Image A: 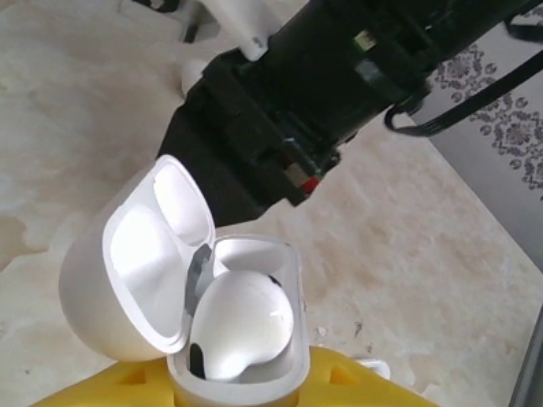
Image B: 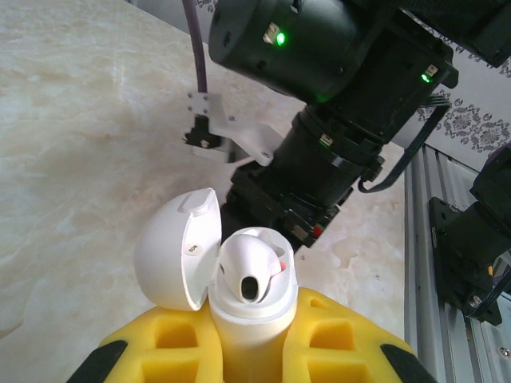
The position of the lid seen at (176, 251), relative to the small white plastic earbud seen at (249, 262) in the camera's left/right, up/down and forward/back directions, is 1.5 centimetres left, 0.3 centimetres up and 0.3 centimetres back.
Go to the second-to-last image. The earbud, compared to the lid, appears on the right side in the image.
